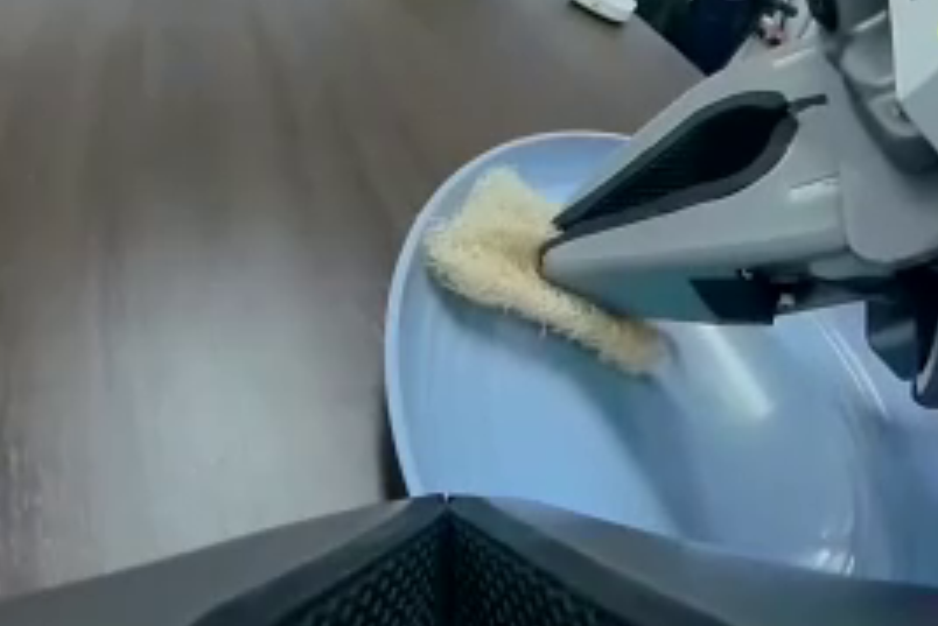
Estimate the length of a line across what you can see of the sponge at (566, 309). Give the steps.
Physical span ≈ 8.8 cm
Endpoints: (457, 209), (635, 373)
Apparent span = sqrt((635 - 457)^2 + (373 - 209)^2) = 242 px
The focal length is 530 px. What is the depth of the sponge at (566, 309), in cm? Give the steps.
Depth = focal length * physical span / apparent span = 530 * 8.8 / 242 = 19.3 cm
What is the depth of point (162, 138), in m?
0.218
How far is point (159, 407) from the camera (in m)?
0.145
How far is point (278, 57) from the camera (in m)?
0.282
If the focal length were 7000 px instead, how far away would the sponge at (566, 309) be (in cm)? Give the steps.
Depth = focal length * physical span / apparent span = 7000 * 8.8 / 242 = 254.5 cm
